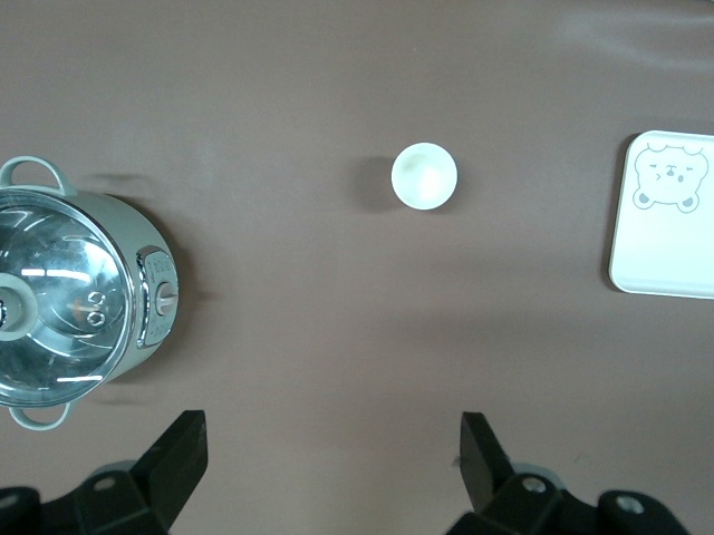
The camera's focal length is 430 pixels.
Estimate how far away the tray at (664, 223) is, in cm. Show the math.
True size ≈ 22.6 cm
Edges: (661, 130), (661, 294)
Apparent size = 294 − 130 = 164 px
Distance = focal length × true size / apparent size = 430 × 22.6 / 164 = 59.3 cm
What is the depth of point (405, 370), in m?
0.62
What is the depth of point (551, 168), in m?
0.59
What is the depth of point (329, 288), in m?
0.60
